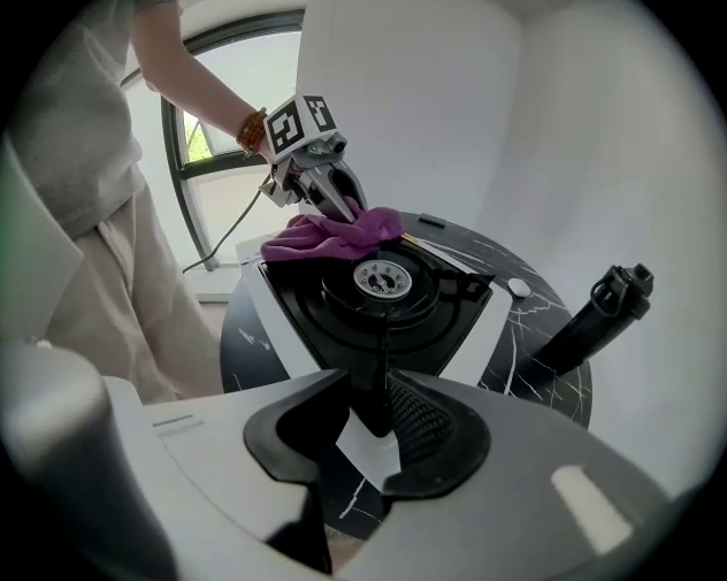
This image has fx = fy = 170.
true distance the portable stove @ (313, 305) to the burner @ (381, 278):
3.5 in.
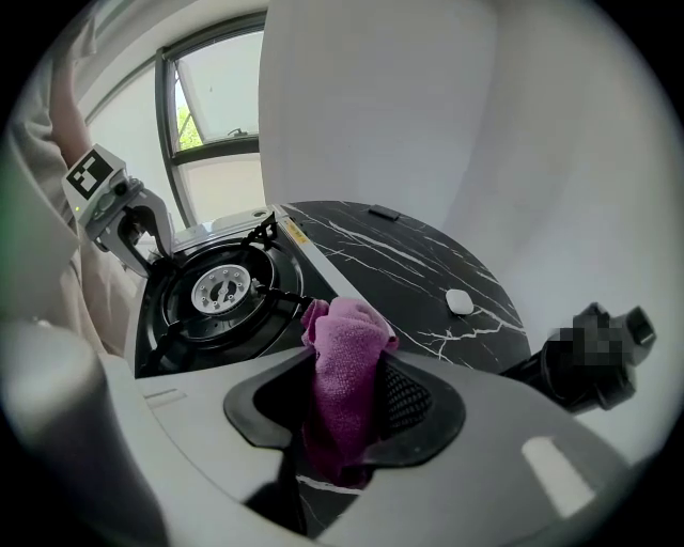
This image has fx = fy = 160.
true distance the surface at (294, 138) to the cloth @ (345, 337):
32.6 in.
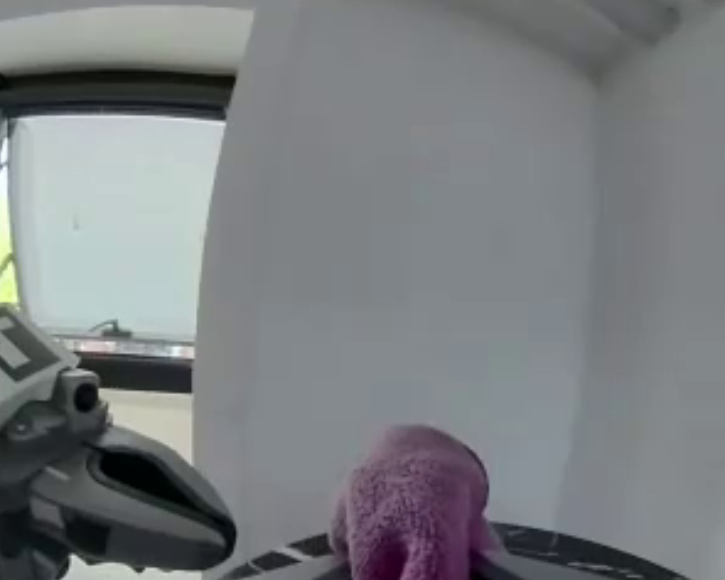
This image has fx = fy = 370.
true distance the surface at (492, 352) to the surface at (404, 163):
21.1 in.
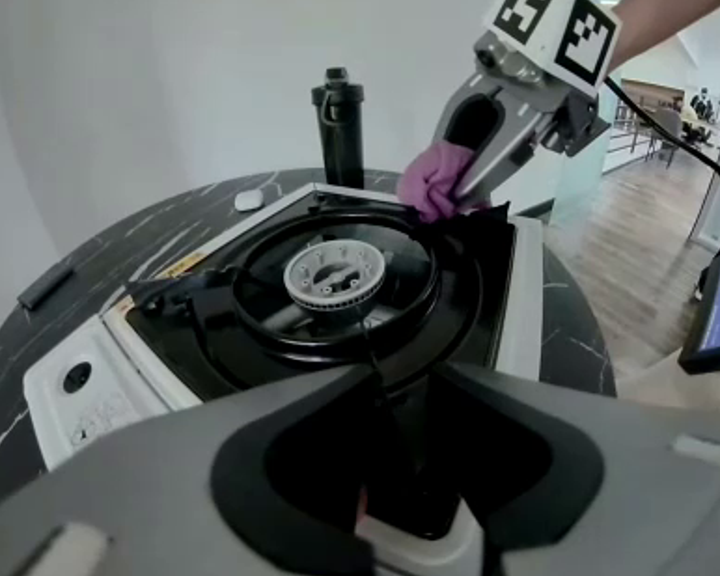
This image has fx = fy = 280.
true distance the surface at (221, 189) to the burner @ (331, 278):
20.7 in.
